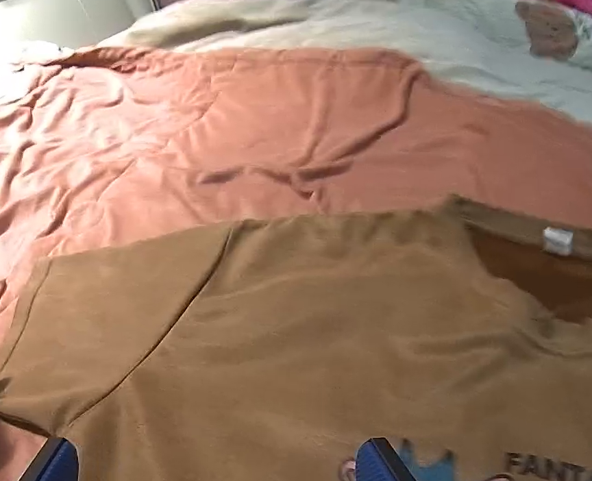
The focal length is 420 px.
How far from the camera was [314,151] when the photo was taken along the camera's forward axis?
52.7cm

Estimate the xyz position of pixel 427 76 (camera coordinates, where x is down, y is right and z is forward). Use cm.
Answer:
(-26.8, 21.8, 64.4)

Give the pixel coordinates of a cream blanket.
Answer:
(360, 26)

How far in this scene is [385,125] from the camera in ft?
1.837

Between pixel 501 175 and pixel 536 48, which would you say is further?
pixel 536 48

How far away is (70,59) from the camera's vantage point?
0.692 m

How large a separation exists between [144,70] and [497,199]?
0.620 meters

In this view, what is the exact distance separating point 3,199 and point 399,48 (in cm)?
67.5

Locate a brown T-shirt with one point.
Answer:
(360, 362)

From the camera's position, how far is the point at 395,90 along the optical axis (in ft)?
2.025

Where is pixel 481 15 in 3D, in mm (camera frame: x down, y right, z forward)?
(-683, 571, 1079)

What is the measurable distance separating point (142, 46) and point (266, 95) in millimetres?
319

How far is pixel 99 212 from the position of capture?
1.446ft

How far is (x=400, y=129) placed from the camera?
0.556 meters

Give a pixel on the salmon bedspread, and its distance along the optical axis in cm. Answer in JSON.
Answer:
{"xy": [154, 142], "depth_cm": 57.5}

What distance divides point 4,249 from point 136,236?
0.515ft

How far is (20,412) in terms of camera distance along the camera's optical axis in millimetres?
247

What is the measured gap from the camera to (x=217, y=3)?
0.878 metres

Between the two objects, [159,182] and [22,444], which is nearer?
[22,444]

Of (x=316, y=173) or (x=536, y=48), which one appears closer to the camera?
(x=316, y=173)
